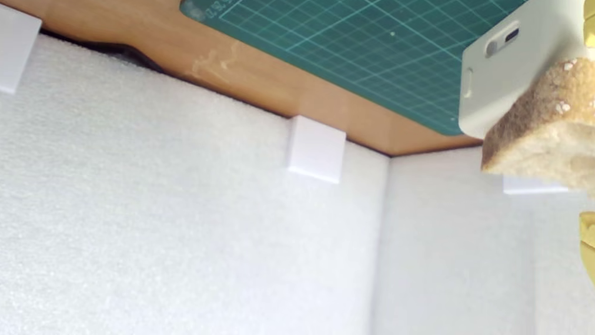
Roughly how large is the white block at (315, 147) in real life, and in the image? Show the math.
Real size ≈ 6.7 cm
Edges: (309, 175), (322, 123)
Size in pixels = √((322 − 309)² + (175 − 123)²) = 54 px
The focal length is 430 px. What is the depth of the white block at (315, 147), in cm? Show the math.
Depth = focal length × real size ÷ size in pixels = 430 × 6.7 ÷ 54 = 53.4 cm
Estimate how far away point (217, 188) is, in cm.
45.6
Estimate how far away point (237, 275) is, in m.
0.45
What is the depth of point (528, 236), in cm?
45.3
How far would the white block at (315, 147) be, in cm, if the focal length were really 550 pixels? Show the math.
Depth = focal length × real size ÷ size in pixels = 550 × 6.7 ÷ 54 = 68.2 cm
